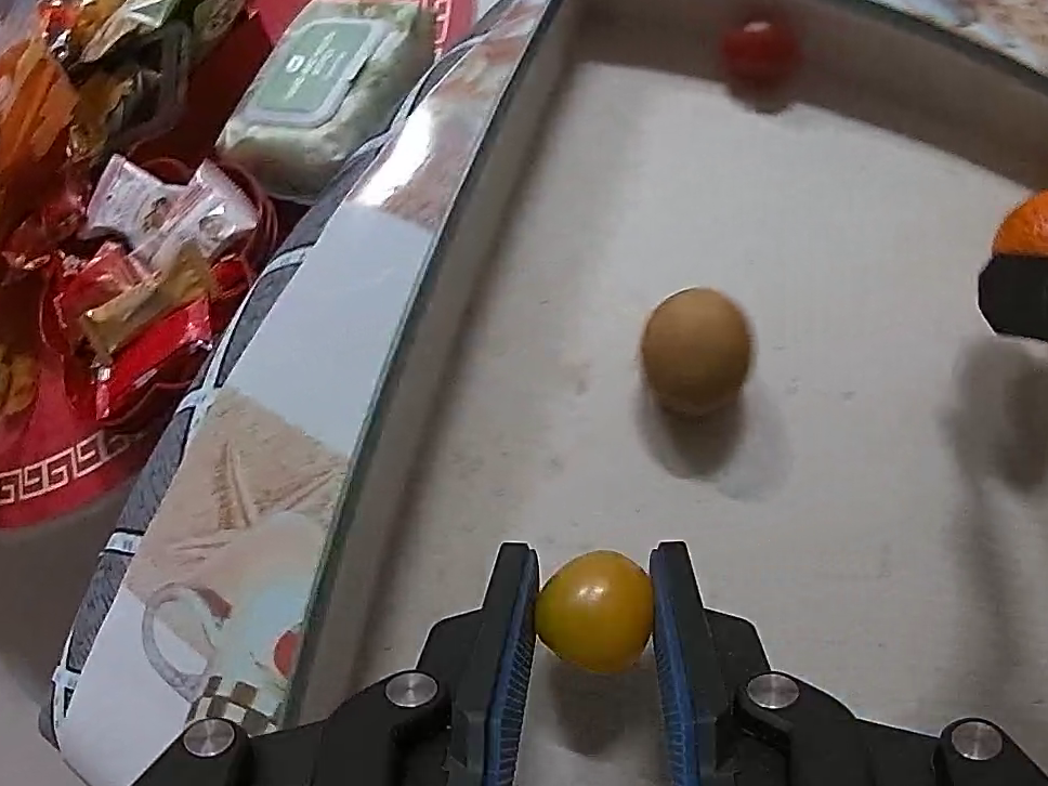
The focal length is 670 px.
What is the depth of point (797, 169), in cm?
17.9
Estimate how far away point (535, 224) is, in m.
0.169
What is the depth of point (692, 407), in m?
0.140
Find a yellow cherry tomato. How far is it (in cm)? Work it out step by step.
Location: (597, 601)
Edges: (573, 662), (621, 554)
Apparent size = √((621 - 573)² + (662 - 554)²) = 118 px
Physical size ≈ 2.1 cm
Distance from the camera = focal length · physical size / apparent size = 670 · 2.1 / 118 = 11.9 cm
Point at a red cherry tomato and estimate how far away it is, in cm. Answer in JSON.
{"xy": [759, 54], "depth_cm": 17.7}
